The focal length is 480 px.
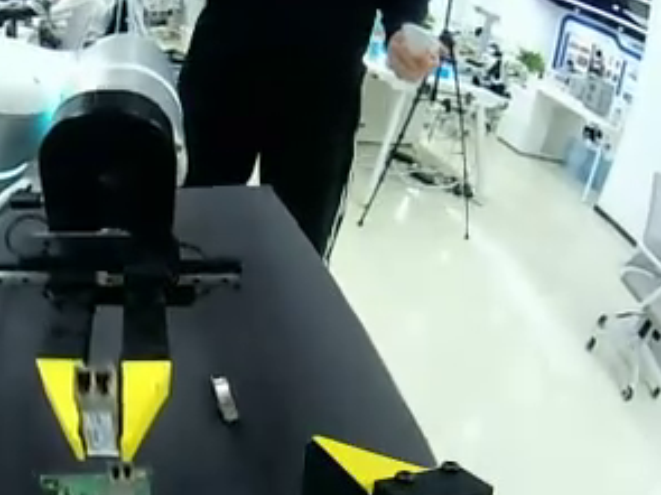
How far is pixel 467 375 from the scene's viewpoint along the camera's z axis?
1766 millimetres

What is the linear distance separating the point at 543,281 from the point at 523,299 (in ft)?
1.073

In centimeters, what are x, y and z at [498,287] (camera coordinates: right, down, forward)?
(88.6, 18.3, 234.2)

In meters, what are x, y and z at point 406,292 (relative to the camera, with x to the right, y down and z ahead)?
(0.344, 0.188, 2.087)

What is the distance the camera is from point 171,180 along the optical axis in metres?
0.211

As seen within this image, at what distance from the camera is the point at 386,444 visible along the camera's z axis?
1.508ft

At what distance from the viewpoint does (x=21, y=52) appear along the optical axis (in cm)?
29.2

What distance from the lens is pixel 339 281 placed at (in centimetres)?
203.4

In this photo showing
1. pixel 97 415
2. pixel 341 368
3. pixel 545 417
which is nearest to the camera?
pixel 97 415

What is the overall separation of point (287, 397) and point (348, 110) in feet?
2.157

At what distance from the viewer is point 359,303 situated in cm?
194.6

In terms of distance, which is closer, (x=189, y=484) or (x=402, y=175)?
(x=189, y=484)

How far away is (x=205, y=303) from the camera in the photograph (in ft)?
1.824

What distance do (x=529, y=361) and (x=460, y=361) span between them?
39.9 centimetres

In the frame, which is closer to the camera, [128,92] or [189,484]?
[128,92]

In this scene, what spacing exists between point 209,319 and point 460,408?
133.8 cm

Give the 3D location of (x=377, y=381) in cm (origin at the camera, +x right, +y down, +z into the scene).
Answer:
(5.9, 14.8, 52.7)

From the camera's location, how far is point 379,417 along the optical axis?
48.6 centimetres

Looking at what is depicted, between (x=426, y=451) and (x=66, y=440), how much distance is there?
0.365 m

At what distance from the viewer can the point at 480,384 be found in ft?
5.719

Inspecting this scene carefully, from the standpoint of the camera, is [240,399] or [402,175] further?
[402,175]

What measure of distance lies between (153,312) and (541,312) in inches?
94.75

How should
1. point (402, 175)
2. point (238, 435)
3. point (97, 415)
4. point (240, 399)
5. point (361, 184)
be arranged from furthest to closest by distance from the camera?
point (402, 175) > point (361, 184) > point (240, 399) > point (238, 435) > point (97, 415)
